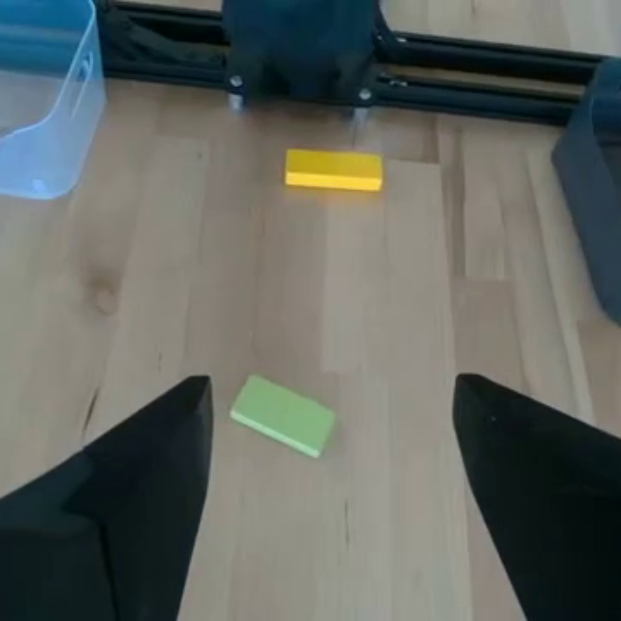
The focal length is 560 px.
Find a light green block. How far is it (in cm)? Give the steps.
Pixel: (287, 416)
Edges: (240, 395), (328, 436)
Size in the image = √((328 − 240)² + (436 − 395)²) = 97 px
Real size ≈ 6.1 cm
Depth = focal length × real size / size in the image = 560 × 6.1 / 97 = 35.2 cm
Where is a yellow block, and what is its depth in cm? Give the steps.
Pixel: (318, 169)
Edges: (287, 167), (382, 173)
Size in the image = √((382 − 287)² + (173 − 167)²) = 95 px
Real size ≈ 7.5 cm
Depth = focal length × real size / size in the image = 560 × 7.5 / 95 = 44.2 cm
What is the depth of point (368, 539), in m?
0.333
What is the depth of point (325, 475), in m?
0.348
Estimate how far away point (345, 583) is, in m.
0.321
